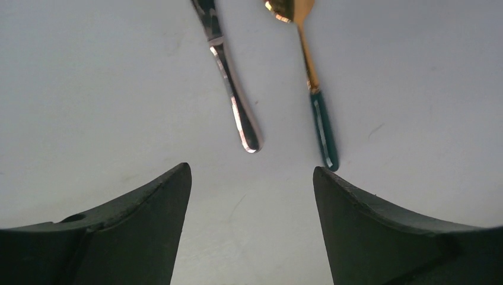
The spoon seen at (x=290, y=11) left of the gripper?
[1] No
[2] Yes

1

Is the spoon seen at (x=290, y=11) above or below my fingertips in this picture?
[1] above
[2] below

1

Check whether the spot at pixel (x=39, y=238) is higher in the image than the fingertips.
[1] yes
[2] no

2

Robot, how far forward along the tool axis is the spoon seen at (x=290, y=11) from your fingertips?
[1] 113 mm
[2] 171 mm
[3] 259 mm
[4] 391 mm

1

